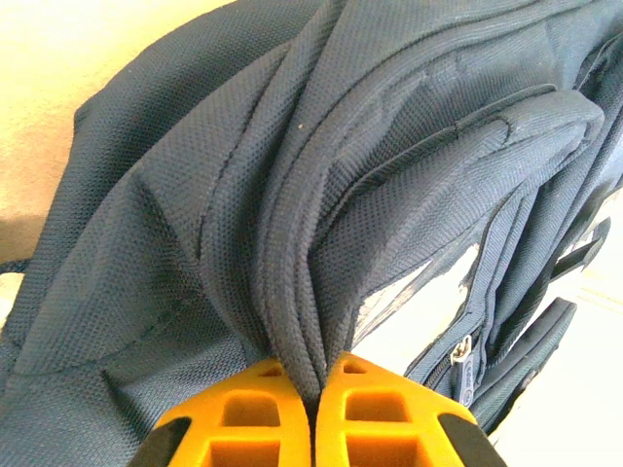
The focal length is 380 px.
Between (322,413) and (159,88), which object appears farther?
(159,88)

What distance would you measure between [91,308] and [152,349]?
1.9 centimetres

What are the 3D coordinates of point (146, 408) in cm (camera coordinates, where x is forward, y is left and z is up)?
(9.9, 4.2, -4.7)

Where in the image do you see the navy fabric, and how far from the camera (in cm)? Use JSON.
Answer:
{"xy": [293, 293], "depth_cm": 7.6}

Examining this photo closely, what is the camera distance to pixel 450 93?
3.89 inches

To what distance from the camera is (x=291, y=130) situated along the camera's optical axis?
7.9 cm

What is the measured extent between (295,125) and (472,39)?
0.185 feet

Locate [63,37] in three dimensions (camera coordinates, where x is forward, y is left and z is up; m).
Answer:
(0.103, 0.067, 0.053)

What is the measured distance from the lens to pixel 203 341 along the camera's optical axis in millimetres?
101

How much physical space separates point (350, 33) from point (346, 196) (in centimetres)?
3.5

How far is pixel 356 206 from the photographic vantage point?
0.290 ft

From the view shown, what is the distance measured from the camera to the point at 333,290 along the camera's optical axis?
84 mm

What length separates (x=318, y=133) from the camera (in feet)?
0.26

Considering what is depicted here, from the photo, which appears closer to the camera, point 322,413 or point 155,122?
point 322,413

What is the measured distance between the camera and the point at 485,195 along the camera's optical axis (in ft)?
0.36

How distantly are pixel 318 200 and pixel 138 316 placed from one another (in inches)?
2.08

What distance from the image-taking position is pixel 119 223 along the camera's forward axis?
0.08 metres

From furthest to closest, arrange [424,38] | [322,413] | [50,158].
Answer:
1. [50,158]
2. [424,38]
3. [322,413]
